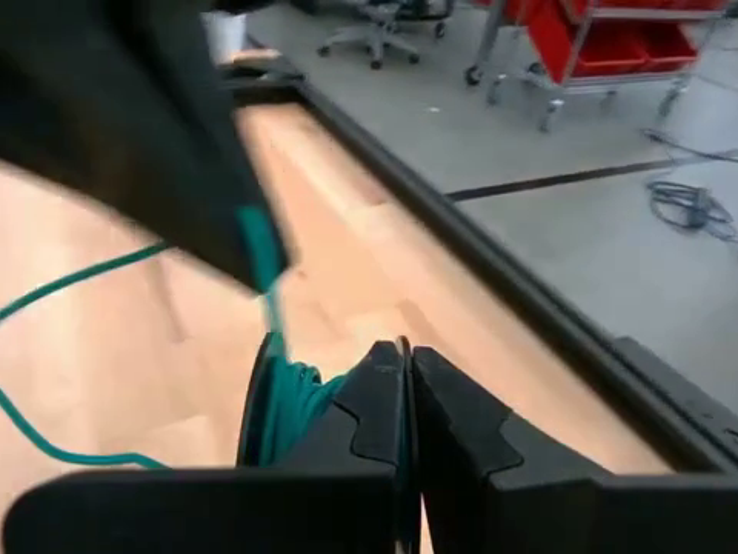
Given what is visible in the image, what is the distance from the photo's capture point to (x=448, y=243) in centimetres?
34.3

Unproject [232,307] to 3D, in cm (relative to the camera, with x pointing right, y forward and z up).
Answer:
(-7.5, 27.2, -1.7)

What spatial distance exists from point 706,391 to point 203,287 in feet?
4.937

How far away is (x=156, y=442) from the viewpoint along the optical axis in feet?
0.666

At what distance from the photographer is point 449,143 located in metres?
2.403

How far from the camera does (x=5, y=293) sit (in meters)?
0.256

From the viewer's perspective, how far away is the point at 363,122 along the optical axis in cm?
248.2

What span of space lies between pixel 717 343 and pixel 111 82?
5.953ft

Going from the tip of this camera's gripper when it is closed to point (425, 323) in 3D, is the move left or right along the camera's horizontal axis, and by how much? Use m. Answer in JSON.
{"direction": "right", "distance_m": 0.024}

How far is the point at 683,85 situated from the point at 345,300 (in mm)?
3707

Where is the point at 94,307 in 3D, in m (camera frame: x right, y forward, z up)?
(-0.145, 0.257, -0.016)

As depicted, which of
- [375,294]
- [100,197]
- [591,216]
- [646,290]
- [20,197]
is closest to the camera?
[100,197]

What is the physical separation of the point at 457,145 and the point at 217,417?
2.341m

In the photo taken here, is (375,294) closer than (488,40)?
Yes

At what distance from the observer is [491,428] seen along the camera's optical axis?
0.068 m

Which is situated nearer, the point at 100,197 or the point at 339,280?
the point at 100,197

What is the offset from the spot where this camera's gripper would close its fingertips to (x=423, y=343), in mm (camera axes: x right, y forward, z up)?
(21, 161, -17)

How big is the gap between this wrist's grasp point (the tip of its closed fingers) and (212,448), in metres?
0.132

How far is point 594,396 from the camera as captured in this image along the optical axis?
25.8 centimetres

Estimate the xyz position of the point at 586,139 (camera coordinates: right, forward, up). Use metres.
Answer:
(1.173, 2.698, 0.743)

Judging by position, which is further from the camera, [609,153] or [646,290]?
[609,153]

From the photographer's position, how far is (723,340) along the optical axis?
1530 mm

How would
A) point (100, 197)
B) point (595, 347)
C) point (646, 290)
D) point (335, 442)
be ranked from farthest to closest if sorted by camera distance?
point (646, 290) → point (595, 347) → point (100, 197) → point (335, 442)

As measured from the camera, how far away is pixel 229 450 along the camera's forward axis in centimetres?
20.5

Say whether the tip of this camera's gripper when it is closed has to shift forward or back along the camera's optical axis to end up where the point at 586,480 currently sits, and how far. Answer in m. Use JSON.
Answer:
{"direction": "back", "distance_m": 0.069}

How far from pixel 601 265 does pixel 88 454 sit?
183.2cm

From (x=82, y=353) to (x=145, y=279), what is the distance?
59 mm
